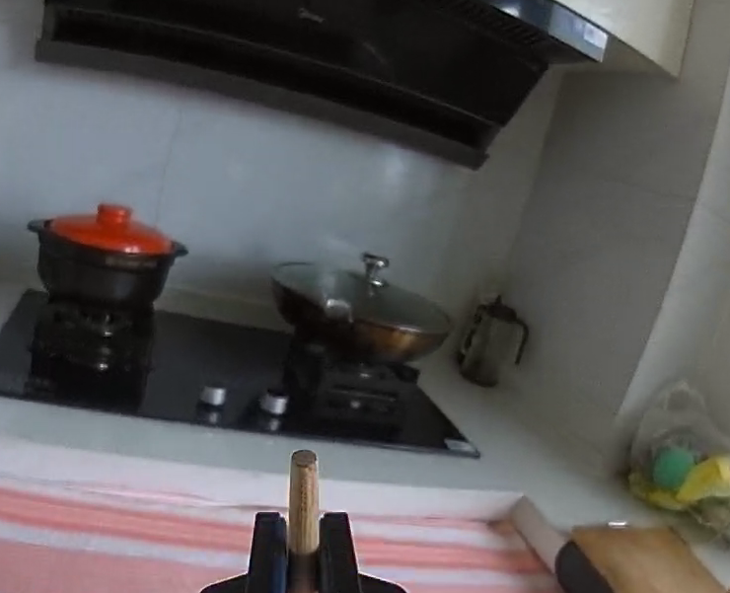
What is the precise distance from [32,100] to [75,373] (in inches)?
22.63

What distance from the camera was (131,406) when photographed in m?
0.74

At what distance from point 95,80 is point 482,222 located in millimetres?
876

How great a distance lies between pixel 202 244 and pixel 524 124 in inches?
30.12

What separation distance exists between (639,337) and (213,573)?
31.66 inches

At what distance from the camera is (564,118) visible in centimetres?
129.9

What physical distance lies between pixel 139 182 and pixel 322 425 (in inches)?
23.69

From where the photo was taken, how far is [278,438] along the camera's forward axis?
79.8cm

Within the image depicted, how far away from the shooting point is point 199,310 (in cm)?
121.3

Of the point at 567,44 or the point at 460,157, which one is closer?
the point at 567,44

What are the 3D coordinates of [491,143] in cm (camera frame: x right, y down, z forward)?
(26.1, -31.5, 120.5)

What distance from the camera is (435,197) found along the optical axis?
51.89 inches

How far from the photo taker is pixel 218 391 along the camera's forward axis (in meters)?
0.80

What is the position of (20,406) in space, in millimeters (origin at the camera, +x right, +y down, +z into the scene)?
(-419, 125, 650)

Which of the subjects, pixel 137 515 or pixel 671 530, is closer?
pixel 137 515

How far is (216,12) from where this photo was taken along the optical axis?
91.9cm

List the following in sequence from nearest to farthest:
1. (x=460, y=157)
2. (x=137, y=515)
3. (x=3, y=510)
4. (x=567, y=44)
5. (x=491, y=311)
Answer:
(x=3, y=510) → (x=137, y=515) → (x=567, y=44) → (x=460, y=157) → (x=491, y=311)

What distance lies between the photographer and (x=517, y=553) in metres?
0.79

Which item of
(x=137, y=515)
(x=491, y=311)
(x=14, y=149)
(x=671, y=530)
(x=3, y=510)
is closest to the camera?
(x=3, y=510)

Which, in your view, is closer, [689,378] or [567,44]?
[567,44]

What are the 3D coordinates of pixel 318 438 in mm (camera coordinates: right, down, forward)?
(-64, 196, 825)

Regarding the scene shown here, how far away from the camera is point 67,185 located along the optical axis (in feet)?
3.46

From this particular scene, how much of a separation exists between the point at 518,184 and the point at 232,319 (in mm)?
716
